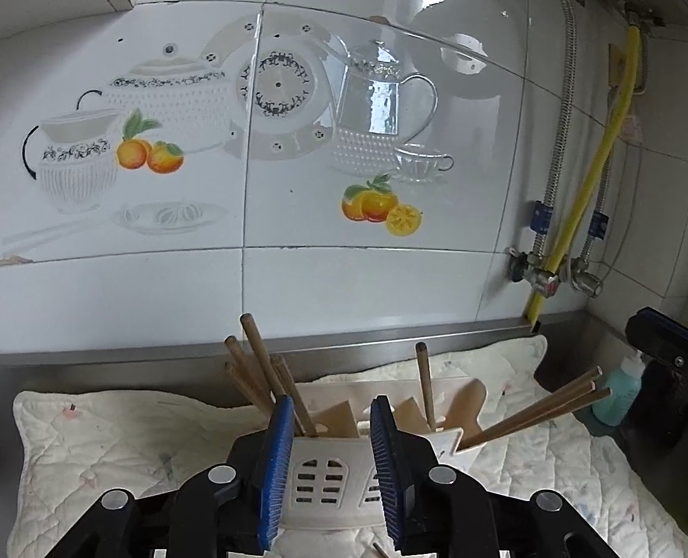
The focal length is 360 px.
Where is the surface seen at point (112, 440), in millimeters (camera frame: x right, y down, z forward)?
(-267, 179, 319)

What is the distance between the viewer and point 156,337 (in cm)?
35.0

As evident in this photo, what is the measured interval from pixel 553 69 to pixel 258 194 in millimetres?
445

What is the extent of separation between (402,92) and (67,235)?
0.371 metres

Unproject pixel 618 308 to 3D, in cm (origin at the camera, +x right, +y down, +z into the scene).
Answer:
(53.6, 4.1, 54.7)

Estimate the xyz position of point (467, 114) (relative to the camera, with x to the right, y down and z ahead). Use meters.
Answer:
(0.145, -0.197, 0.376)

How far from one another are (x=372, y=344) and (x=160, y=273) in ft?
0.838

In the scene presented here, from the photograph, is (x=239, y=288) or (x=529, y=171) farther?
(x=529, y=171)

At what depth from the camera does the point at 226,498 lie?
0.066m

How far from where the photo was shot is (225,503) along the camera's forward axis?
0.216 feet

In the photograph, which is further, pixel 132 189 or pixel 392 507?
pixel 132 189

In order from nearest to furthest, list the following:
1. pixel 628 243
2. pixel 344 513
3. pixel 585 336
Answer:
pixel 344 513 → pixel 628 243 → pixel 585 336

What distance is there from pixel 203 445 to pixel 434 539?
379 millimetres

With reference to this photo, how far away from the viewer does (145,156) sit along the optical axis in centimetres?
28.1

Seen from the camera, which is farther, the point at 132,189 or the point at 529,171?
the point at 529,171

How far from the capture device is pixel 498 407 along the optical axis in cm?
49.2

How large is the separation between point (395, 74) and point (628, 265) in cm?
55.2

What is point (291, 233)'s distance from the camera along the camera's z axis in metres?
0.363

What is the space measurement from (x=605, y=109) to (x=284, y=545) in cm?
77.1

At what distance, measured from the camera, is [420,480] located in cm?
7.3

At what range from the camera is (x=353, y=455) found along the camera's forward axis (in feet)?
0.800

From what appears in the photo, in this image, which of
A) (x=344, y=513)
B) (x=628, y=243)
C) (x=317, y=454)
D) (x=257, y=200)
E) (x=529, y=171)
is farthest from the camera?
(x=628, y=243)

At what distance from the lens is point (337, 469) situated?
250mm
